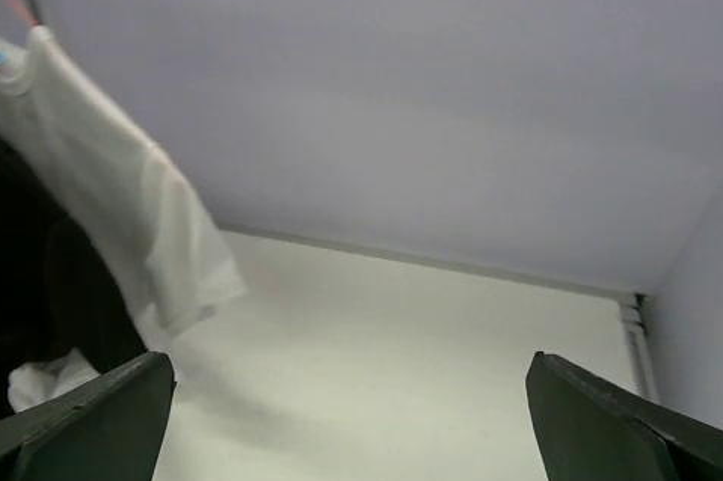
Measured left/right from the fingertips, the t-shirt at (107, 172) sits 20.0 cm to the left.
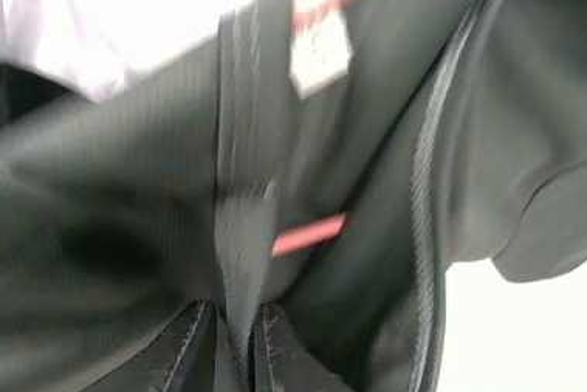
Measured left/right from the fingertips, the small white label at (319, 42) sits 2.0 cm to the right.
